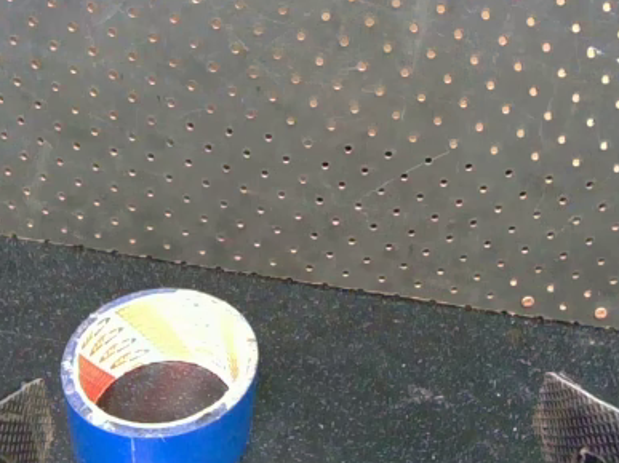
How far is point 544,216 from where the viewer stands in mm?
343

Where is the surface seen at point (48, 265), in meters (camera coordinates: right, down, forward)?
(-0.182, 0.024, 0.361)

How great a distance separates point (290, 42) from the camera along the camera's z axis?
1.018 feet

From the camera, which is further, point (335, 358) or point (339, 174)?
point (339, 174)

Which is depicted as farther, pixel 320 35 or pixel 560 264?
pixel 560 264

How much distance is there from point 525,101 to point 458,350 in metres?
0.160

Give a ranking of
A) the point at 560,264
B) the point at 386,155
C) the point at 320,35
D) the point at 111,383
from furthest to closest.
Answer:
the point at 560,264, the point at 386,155, the point at 320,35, the point at 111,383

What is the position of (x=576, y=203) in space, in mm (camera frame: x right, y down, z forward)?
(170, -18, 338)

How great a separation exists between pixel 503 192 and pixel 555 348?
111 mm

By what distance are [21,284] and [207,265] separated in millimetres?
123

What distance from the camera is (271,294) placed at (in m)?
0.364

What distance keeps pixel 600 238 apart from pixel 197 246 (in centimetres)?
27.2

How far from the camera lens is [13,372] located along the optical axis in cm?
27.9

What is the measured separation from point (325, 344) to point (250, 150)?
13.3cm

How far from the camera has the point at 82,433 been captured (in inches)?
8.44

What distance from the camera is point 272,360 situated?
0.313m

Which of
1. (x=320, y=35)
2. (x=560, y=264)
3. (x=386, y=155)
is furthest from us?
(x=560, y=264)

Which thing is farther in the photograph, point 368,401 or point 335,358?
point 335,358

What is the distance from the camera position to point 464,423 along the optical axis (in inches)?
11.43

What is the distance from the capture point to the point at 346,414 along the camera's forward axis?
0.285 metres

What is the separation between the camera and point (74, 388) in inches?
8.55

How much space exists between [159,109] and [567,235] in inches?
10.95

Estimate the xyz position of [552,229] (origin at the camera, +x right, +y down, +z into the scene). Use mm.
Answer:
(159, -2, 346)
